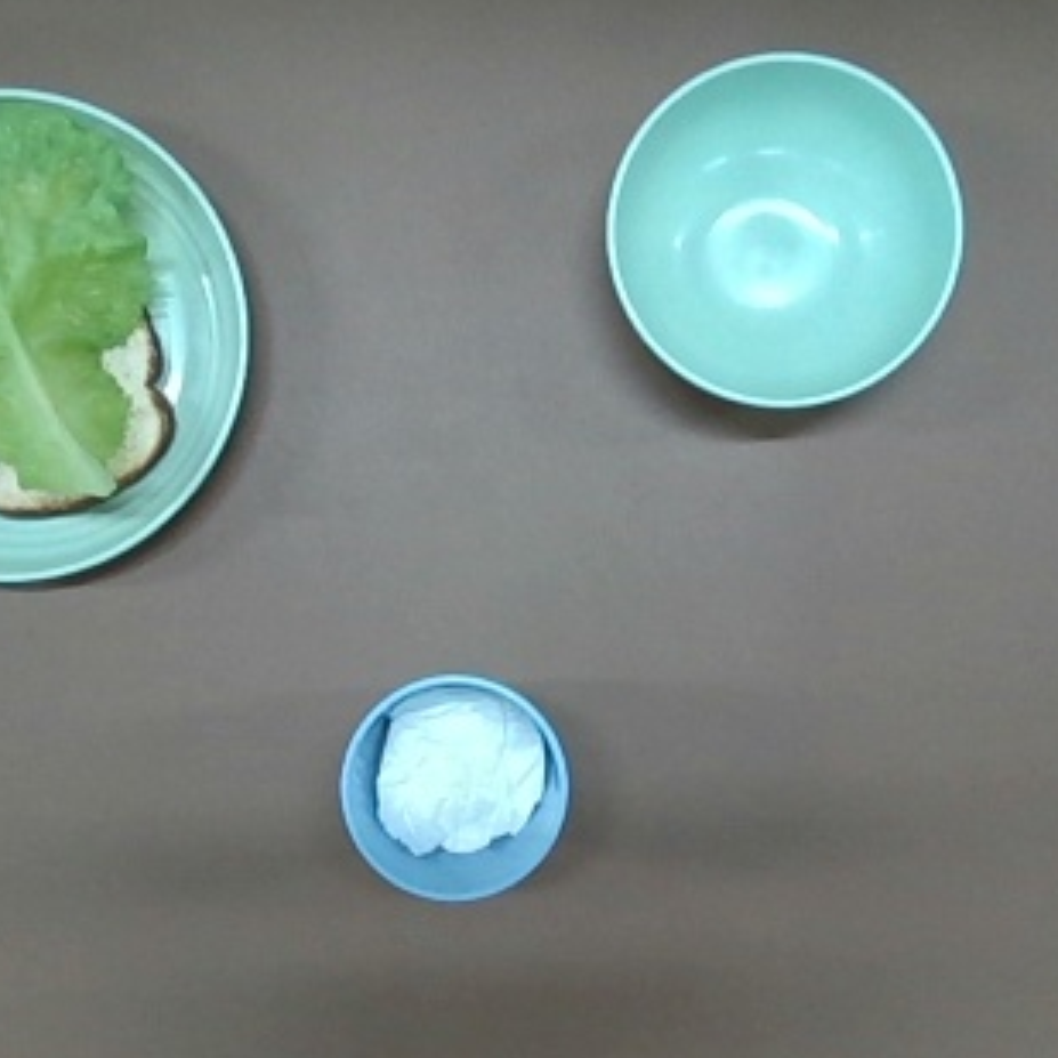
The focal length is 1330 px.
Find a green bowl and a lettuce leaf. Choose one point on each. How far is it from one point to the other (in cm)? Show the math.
Green bowl: pixel (789, 196), depth ≈ 54.0 cm
Lettuce leaf: pixel (11, 282), depth ≈ 52.6 cm
Gap across the image ≈ 31.4 cm
Depth gap = 54.0 − 52.6 = 1.4 cm
Distance = √(gap across the image² + depth gap²) = √(31.4² + 1.4²) = 31.4 cm
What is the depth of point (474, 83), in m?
0.55
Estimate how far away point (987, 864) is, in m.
0.56
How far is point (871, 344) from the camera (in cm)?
52.6
